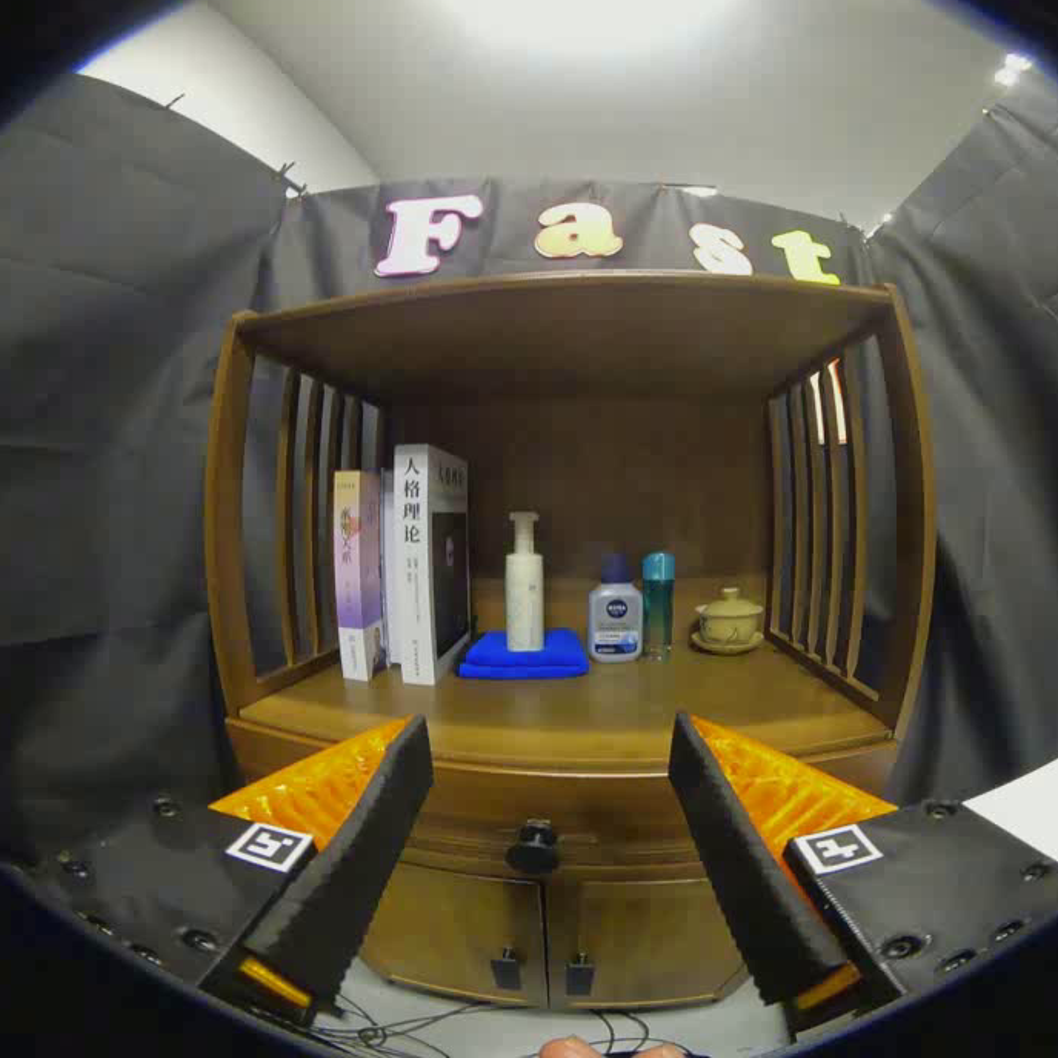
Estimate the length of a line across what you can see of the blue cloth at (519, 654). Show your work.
Real size: about 12.5 cm
Edges: (464, 656), (584, 653)
Size in the image = sqrt((584 - 464)^2 + (656 - 653)^2) = 120 px
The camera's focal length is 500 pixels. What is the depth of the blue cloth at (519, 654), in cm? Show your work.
Depth = focal length * real size / size in the image = 500 * 12.5 / 120 = 52.1 cm
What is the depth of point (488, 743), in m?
0.34
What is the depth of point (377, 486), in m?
0.49
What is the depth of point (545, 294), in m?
0.33
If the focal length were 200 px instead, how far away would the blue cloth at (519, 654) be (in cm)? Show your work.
Depth = focal length * real size / size in the image = 200 * 12.5 / 120 = 20.8 cm
